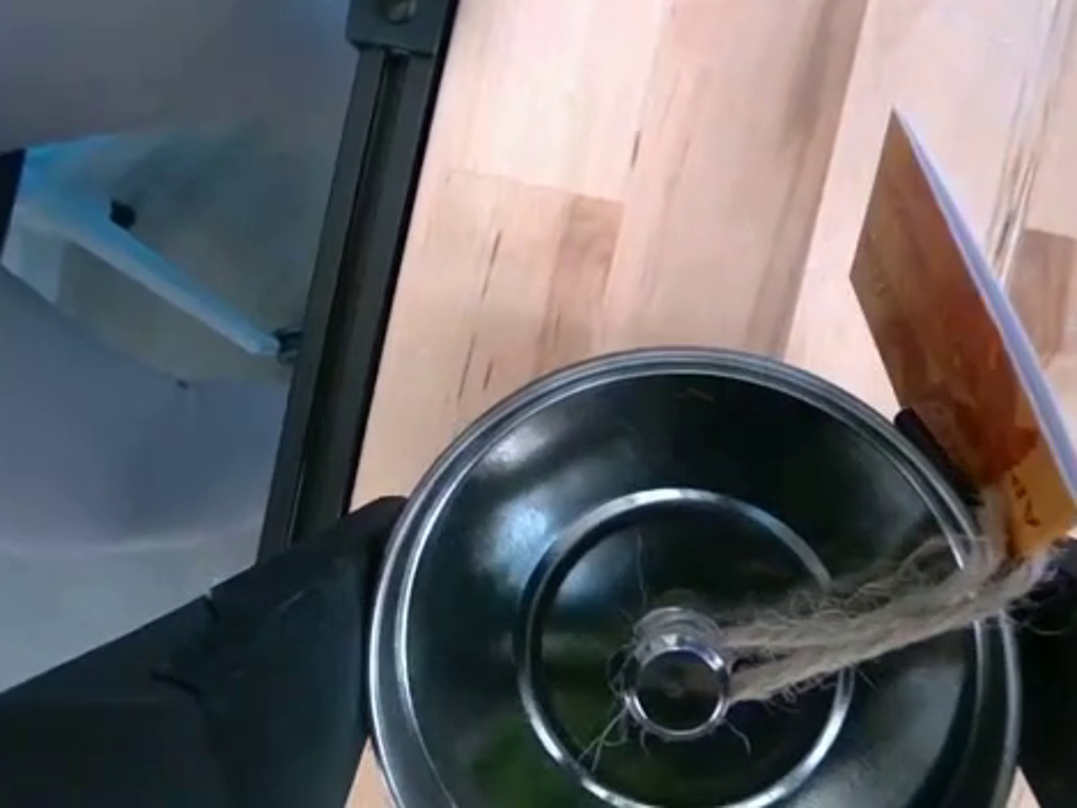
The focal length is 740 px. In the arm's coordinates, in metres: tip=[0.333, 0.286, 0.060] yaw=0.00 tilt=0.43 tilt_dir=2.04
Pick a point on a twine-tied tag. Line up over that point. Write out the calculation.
Twine-tied tag: pixel (963, 368)
Where the gripper would land: (685, 522)
Gap right in the image: about 0.033 m
Gap up in the image: about 0.021 m
Image right, in the arm's axes = (cos(yaw), sin(yaw)) = (cos(0.00), sin(0.00)) = (1.000, 0.000)
Image up, in the arm's axes = (-sin(yaw), cos(yaw)) = (0.000, 1.000)
Move = gap right * image right + gap up * image up = 0.033 * (1.000, 0.000) + 0.021 * (0.000, 1.000) = (0.033, 0.021) m
Target = tip + move = (0.333, 0.286) + (0.033, 0.021) = (0.366, 0.307) m
Length of the move = sqrt(0.033^2 + 0.021^2) = 0.039 m
Lined up to begin with (within 0.02 m)? 0.039 >= 0.02, so no
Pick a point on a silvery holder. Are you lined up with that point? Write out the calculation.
Silvery holder: pixel (696, 620)
Where the gripper would land: (685, 522)
Gap right in the image: about 0.004 m
Gap up in the image: about -0.008 m
Image right, in the arm's axes = (cos(yaw), sin(yaw)) = (cos(0.00), sin(0.00)) = (1.000, 0.000)
Image up, in the arm's axes = (-sin(yaw), cos(yaw)) = (0.000, 1.000)
Move = gap right * image right + gap up * image up = 0.004 * (1.000, 0.000) + (-0.008) * (0.000, 1.000) = (0.004, -0.008) m
Target = tip + move = (0.333, 0.286) + (0.004, -0.008) = (0.337, 0.278) m
Length of the move = sqrt(0.004^2 + (-0.008)^2) = 0.009 m
Lined up (within 0.02 m)? 0.009 < 0.02, so yes
